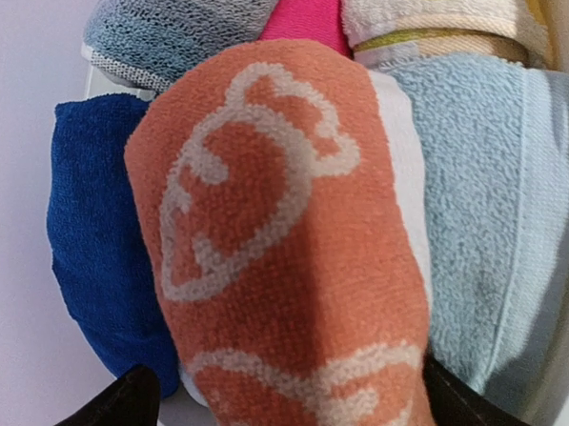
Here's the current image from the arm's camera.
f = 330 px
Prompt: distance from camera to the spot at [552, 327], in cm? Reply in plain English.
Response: Estimated at 6.2 centimeters.

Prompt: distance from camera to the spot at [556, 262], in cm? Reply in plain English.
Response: Estimated at 6.4 centimeters.

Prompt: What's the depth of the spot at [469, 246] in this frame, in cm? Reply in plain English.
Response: 7.7 centimeters.

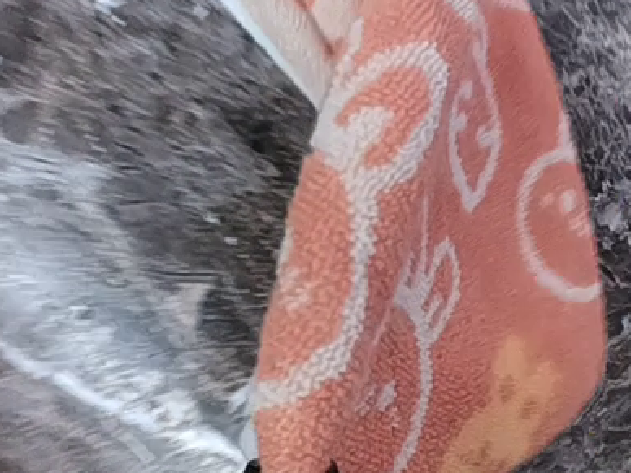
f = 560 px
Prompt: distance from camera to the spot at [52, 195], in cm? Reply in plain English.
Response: Estimated at 16.8 centimeters.

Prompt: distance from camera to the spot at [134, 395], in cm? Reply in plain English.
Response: Estimated at 17.0 centimeters.

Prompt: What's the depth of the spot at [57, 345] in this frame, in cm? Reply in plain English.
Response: 16.8 centimeters.

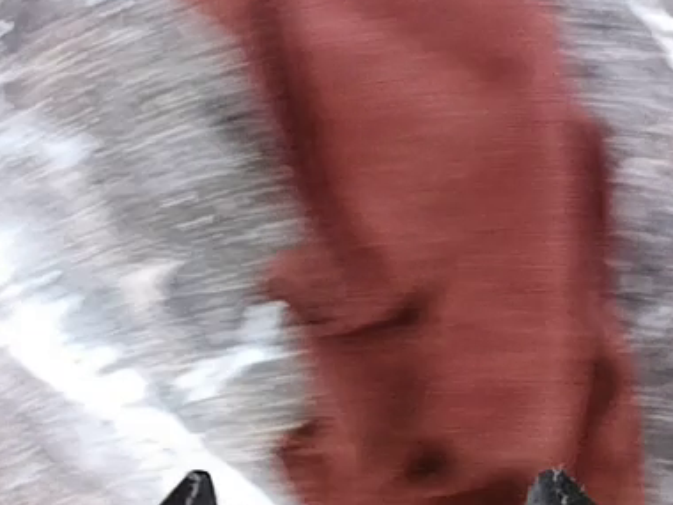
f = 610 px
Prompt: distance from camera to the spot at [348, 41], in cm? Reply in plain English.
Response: Estimated at 18.5 centimeters.

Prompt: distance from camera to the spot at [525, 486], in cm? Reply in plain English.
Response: Estimated at 17.4 centimeters.

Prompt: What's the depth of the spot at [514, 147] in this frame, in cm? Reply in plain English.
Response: 17.8 centimeters.

